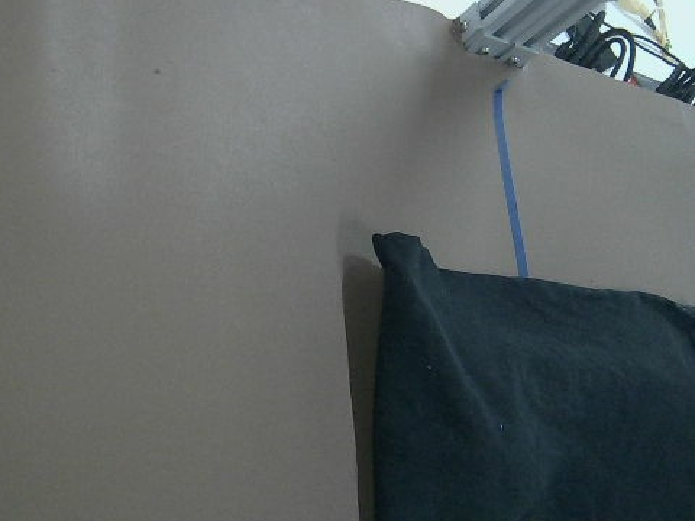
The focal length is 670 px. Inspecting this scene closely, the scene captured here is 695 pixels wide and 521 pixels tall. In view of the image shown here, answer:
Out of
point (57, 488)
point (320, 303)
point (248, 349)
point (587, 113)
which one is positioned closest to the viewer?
point (57, 488)

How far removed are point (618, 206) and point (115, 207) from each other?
43.2 cm

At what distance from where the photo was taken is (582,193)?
0.576 m

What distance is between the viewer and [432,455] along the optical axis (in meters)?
0.390

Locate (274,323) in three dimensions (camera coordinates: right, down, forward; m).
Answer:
(-0.042, 0.036, 0.387)

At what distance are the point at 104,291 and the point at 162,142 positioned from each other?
0.097m

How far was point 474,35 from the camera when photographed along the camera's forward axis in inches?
21.24

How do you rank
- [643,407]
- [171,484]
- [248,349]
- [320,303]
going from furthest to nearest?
[643,407], [320,303], [248,349], [171,484]

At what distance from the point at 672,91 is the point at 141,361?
739 mm

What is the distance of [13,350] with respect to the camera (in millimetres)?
310

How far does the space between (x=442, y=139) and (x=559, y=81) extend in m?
0.170

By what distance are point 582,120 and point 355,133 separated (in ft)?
0.826

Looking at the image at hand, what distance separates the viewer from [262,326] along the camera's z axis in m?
0.383

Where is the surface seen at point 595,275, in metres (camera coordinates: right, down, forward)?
(0.199, 0.012, 0.551)

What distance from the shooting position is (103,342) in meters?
0.333

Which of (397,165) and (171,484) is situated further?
(397,165)

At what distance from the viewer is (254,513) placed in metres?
0.347

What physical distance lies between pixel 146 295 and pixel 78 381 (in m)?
0.056

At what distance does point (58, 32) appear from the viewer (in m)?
0.373

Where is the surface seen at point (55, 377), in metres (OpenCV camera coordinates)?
(-0.140, 0.056, 0.316)

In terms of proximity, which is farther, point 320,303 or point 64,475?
point 320,303

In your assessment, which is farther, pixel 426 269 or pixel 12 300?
pixel 426 269

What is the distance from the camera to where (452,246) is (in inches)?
18.90
